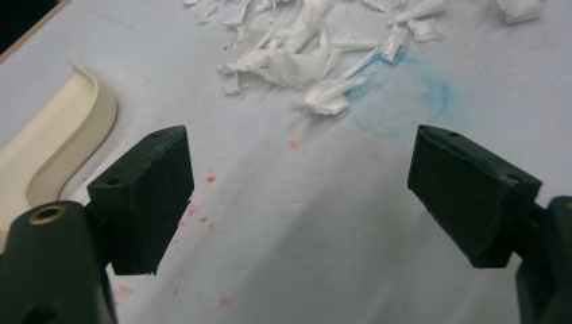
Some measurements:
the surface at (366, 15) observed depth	17 cm
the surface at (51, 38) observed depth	30 cm
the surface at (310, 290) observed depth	11 cm
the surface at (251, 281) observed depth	12 cm
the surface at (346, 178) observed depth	13 cm
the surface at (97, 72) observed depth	24 cm
